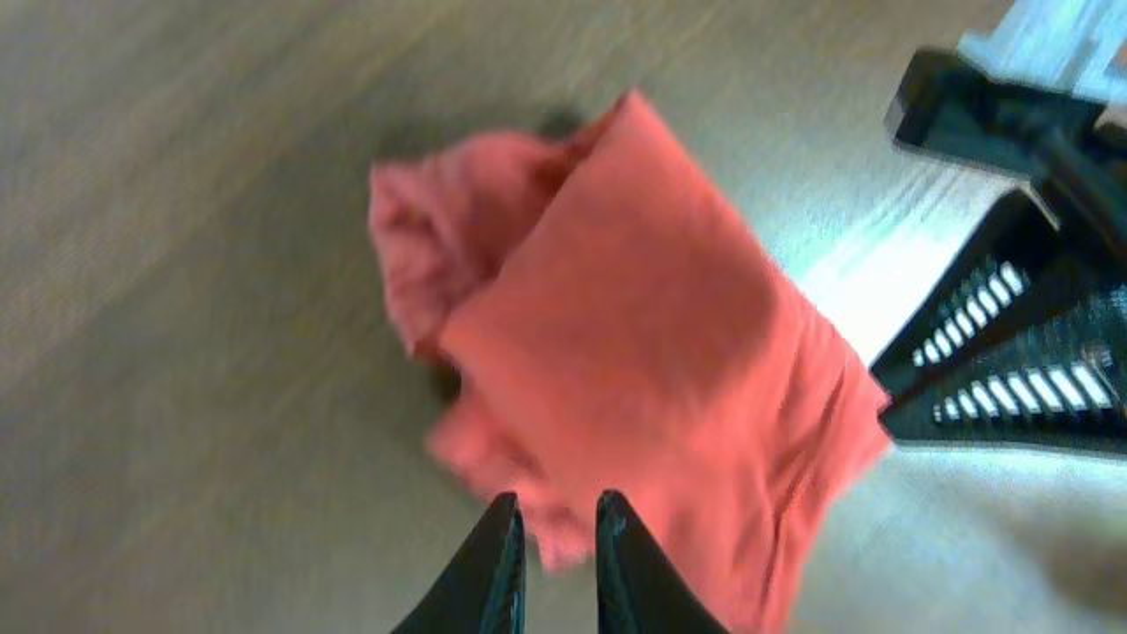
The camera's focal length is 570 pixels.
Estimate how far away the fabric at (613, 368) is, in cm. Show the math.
Real size ≈ 18.7 cm
Edge pixels: (470, 487), (760, 246)
Apparent size = sqrt((760 - 470)^2 + (487 - 246)^2) = 377 px
Depth = focal length * real size / apparent size = 570 * 18.7 / 377 = 28.3 cm
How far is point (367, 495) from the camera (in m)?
0.28
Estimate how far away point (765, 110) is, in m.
0.33
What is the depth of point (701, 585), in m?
0.27
